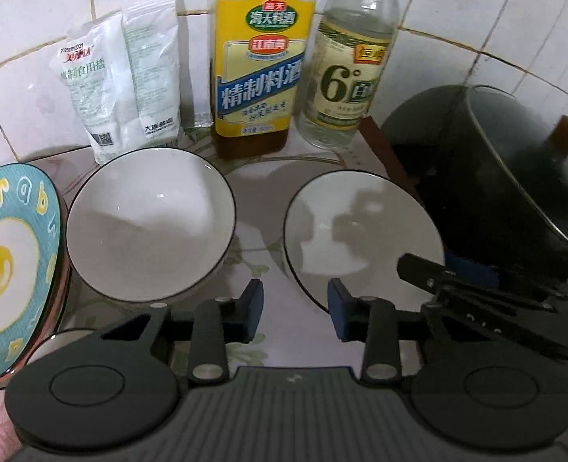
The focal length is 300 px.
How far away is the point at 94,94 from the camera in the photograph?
0.627 ft

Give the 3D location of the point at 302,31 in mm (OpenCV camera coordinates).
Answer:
(13, -149, 186)

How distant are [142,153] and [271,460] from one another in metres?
0.217

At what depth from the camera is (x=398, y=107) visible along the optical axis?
36.3 centimetres

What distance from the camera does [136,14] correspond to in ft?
0.540

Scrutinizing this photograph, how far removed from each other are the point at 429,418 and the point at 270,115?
0.828 feet

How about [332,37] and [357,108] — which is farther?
[357,108]

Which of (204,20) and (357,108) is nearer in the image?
(204,20)

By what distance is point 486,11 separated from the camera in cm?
22.5

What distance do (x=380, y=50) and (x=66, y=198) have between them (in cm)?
32.5

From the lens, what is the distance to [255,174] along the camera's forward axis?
0.279 metres

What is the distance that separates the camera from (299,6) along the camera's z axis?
0.166 m

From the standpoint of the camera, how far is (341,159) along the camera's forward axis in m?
0.303

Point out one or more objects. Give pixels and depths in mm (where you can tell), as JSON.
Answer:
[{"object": "floral cloth", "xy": [265, 254], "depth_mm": 241}, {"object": "teal fried-egg plate", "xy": [8, 266]}]

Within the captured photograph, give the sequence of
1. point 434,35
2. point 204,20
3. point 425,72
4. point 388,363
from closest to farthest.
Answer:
1. point 388,363
2. point 204,20
3. point 434,35
4. point 425,72

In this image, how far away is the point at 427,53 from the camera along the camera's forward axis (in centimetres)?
28.6

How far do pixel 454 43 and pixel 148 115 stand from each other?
0.367 m

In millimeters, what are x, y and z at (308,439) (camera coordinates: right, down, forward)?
(4, 37, 43)
